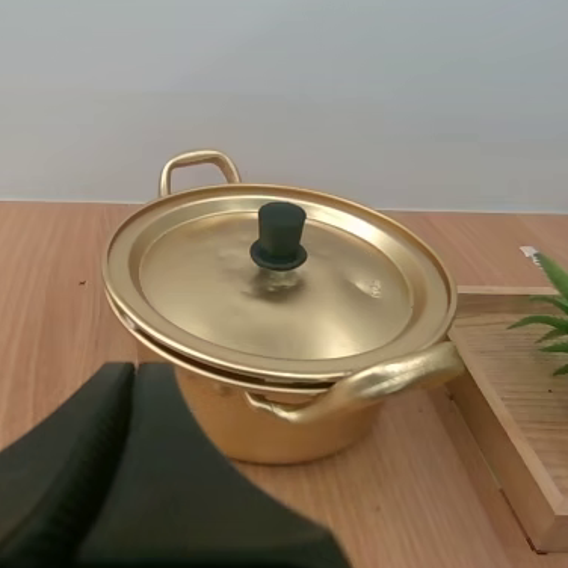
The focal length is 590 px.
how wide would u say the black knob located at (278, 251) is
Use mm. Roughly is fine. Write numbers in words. Twenty millimetres
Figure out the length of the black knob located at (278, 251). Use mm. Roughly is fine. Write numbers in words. Thirty-two millimetres
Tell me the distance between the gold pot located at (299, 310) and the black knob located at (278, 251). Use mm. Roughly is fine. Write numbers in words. Thirty-four millimetres
